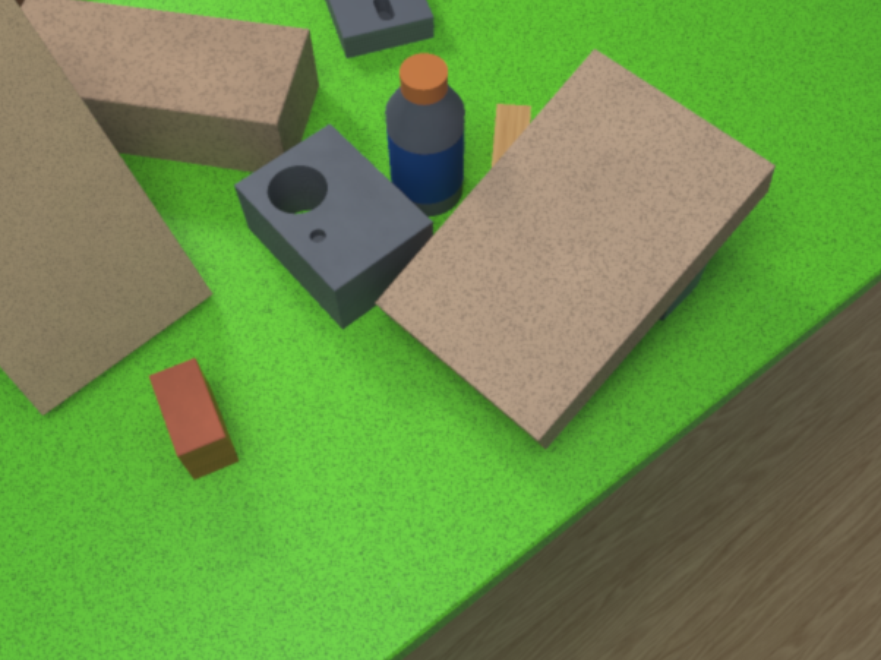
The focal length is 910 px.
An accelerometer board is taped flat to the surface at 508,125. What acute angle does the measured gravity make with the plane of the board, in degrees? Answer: 90°
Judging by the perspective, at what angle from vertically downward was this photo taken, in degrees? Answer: 30°
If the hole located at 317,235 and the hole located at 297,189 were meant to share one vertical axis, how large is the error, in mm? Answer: 40 mm
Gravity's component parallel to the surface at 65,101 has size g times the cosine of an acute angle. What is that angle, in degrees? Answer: 37°
